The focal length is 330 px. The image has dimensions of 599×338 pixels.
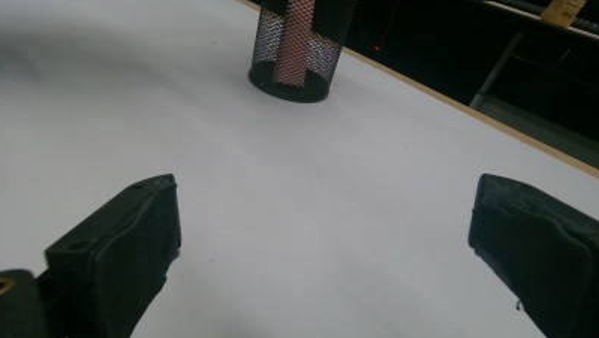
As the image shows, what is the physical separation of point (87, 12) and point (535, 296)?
0.446m

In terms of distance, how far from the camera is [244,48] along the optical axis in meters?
0.389

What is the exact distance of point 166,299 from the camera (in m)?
0.131

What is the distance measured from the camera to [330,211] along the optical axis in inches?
7.77

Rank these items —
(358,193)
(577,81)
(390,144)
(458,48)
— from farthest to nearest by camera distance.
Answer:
(458,48) → (577,81) → (390,144) → (358,193)

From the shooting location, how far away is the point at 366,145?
0.273 metres

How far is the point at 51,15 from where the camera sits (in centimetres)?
32.2

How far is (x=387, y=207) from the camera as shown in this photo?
21.4cm

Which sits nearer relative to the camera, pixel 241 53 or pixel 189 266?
pixel 189 266

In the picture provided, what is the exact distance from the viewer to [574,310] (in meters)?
0.061

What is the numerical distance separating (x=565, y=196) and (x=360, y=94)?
21.2 cm

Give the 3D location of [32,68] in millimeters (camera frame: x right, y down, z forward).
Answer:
(-199, -75, 238)

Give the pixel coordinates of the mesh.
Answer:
[294,38]

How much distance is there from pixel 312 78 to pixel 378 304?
0.208 meters

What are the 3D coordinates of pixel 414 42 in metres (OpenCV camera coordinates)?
(0.599, -0.662, 1.693)

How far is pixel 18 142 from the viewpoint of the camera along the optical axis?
17.7 centimetres

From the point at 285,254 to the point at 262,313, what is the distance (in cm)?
3.3

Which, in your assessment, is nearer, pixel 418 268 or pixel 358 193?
pixel 418 268
